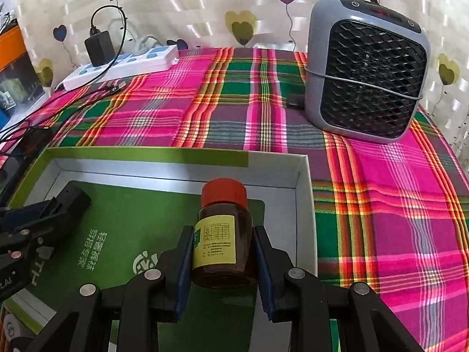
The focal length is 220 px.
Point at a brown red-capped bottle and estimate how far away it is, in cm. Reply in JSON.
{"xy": [224, 255], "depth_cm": 9.0}
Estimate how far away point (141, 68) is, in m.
0.32
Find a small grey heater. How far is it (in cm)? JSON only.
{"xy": [368, 53], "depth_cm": 12.0}
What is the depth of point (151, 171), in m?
0.16
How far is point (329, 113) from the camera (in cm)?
16.9
